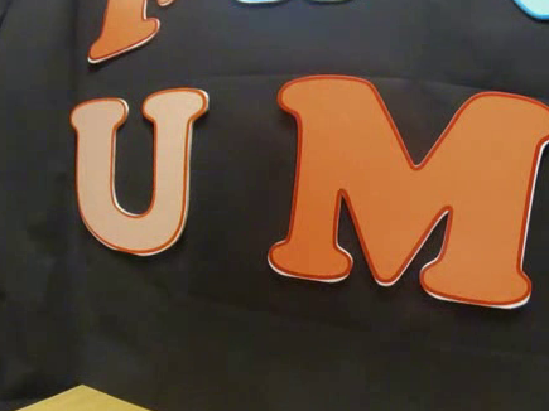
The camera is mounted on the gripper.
Comparing point <134, 30> and point <319, 293>, the smaller distance from the camera belongs to point <319, 293>.
The z-distance from the camera to point <283, 112> is 51.1cm.
The distance from point <501, 303> to point <319, 293> is 23.8cm.
The range from the camera to point <141, 280> is 64.1cm.
